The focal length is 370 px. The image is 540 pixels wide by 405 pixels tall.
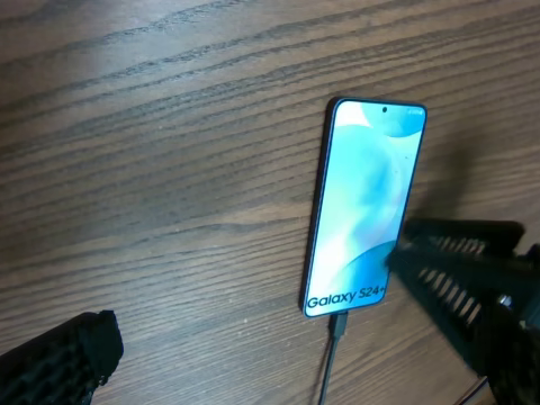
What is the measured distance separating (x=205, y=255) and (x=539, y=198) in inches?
13.16

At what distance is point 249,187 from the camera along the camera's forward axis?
0.717 ft

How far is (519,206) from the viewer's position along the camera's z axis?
340mm

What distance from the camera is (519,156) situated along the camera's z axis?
1.028 feet

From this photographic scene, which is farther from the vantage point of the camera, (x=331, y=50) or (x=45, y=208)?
(x=331, y=50)

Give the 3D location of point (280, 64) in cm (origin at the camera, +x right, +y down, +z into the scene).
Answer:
(0.6, -7.5, 19.9)

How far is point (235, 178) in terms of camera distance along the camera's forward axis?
213 millimetres

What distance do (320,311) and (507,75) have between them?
0.230m

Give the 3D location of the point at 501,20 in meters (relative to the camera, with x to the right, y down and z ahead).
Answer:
(0.164, -0.129, 0.250)

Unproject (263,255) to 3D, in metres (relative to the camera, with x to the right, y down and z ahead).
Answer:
(-0.004, 0.035, 0.241)

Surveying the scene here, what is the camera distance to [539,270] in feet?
0.624

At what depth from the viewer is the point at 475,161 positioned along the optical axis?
11.51 inches

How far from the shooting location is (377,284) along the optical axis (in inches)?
11.16

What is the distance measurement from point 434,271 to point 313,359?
13.5 centimetres

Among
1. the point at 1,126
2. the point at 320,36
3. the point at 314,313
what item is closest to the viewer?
the point at 1,126

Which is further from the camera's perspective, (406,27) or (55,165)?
(406,27)

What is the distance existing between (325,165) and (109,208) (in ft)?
0.410

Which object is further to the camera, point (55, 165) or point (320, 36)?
point (320, 36)

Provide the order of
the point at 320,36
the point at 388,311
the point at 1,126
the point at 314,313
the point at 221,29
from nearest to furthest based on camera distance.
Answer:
the point at 1,126 < the point at 221,29 < the point at 320,36 < the point at 314,313 < the point at 388,311

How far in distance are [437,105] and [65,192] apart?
0.238 m

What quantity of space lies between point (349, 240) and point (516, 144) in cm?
18.3

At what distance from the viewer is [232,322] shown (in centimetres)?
25.0

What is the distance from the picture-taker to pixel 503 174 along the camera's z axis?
0.314 meters
